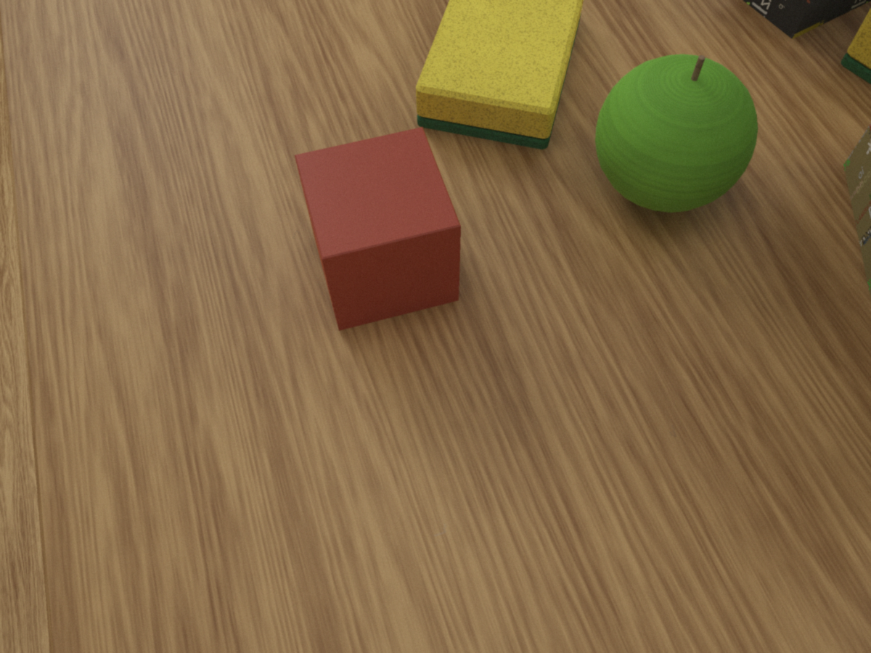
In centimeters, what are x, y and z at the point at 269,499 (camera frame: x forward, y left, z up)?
(27.0, 5.9, -6.1)

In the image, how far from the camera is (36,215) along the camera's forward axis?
0.336m

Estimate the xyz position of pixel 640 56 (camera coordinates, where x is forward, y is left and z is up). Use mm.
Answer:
(383, -103, 136)

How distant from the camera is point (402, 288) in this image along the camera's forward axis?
291 mm

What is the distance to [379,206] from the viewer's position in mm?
272

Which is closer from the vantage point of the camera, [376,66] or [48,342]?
[48,342]

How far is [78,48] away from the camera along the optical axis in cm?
39.0

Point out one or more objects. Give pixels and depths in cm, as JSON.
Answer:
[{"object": "cube", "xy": [382, 226], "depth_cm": 26.8}]

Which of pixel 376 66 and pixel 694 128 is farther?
pixel 376 66

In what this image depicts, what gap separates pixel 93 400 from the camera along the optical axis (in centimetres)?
29.0

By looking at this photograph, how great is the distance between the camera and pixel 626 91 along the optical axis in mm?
300

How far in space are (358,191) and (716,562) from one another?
179 millimetres

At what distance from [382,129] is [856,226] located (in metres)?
0.214

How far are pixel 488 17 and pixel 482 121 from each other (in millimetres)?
56

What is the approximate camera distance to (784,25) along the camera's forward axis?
38.8 centimetres

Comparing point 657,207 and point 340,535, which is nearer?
point 340,535

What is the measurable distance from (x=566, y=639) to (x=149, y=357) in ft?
0.611

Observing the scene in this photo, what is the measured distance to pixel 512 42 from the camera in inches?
13.90
